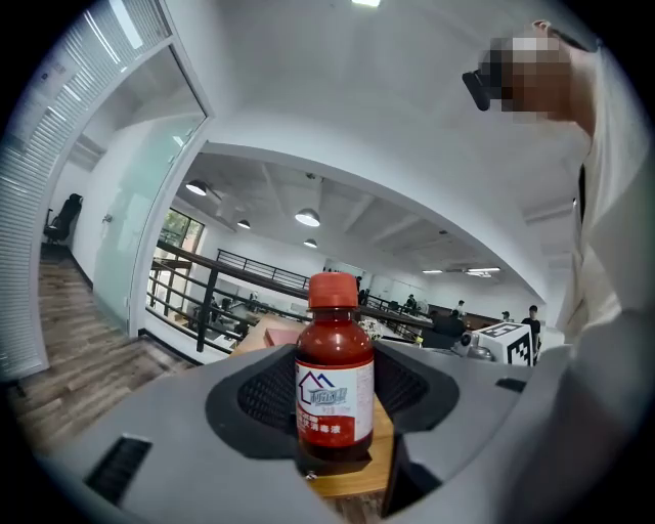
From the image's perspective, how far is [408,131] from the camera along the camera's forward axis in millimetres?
1462

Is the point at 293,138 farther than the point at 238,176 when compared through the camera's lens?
No

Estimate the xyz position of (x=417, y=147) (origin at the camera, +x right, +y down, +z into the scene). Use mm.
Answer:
(1056, -1429, 1472)

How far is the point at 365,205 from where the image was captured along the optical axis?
4248 mm

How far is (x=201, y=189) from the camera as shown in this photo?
9.170ft

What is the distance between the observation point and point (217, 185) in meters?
3.988

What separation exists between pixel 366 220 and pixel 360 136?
3.911 meters

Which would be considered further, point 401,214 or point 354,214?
point 354,214

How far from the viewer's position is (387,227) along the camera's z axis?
518.1 cm

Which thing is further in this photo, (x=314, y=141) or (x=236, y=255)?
(x=236, y=255)

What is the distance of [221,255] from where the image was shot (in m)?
6.306

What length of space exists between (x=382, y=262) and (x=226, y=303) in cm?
788.1

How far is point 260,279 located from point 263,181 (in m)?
4.169

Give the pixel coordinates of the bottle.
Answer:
[336, 378]

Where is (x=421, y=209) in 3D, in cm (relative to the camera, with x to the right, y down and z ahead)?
(98.7, -60.4, 148.8)

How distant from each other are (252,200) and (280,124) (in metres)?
4.770

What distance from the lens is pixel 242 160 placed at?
3235 mm

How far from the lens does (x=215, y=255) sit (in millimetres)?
6158
